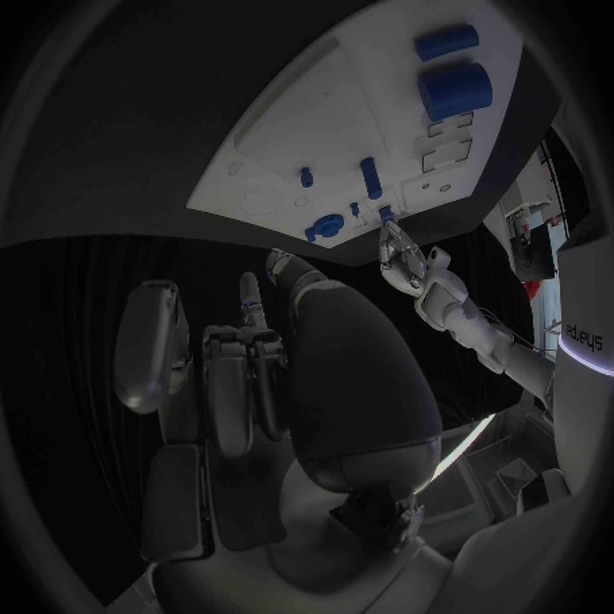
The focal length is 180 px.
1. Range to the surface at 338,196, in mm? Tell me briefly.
Around 266mm.
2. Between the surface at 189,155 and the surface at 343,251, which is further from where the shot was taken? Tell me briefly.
Farther: the surface at 343,251
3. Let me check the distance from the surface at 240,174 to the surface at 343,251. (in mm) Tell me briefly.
About 456mm apart.
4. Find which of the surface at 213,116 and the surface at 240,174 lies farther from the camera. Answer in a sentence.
The surface at 240,174 lies farther out.
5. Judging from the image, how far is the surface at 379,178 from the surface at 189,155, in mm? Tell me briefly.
roughly 249mm
